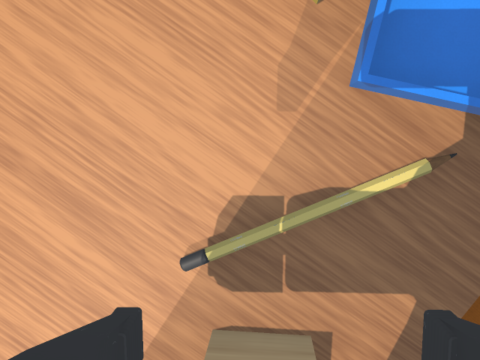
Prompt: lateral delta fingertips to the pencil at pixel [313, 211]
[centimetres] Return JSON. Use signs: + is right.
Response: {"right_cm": 1.9}

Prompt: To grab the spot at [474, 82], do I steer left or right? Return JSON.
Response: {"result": "right"}

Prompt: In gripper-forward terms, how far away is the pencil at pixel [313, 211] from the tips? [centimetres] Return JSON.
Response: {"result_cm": 6.3}

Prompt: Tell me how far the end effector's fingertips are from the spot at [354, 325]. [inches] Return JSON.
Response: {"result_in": 3.3}

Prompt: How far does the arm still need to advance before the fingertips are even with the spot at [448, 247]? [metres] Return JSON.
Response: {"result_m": 0.067}

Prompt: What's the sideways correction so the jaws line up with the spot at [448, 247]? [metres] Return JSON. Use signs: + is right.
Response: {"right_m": 0.087}

